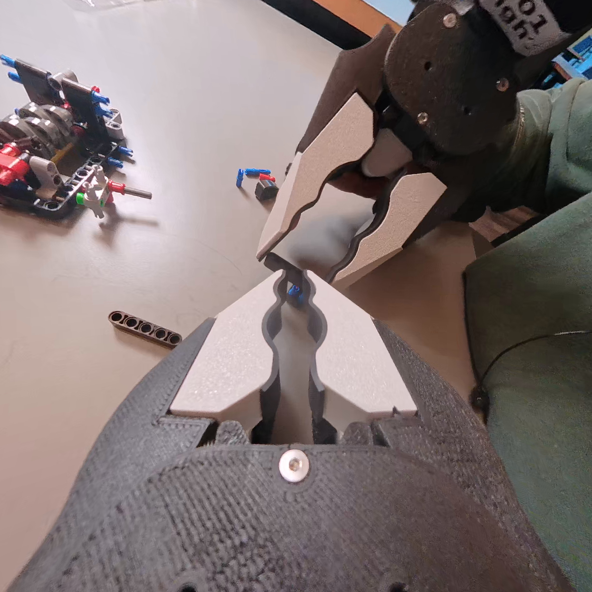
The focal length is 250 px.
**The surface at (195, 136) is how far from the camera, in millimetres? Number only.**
228

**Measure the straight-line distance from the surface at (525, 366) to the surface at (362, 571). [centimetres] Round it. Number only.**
23

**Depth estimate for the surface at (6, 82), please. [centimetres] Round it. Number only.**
18

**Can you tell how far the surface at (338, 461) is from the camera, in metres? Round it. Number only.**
0.05

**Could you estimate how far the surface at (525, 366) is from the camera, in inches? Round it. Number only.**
8

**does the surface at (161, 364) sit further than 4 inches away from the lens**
no

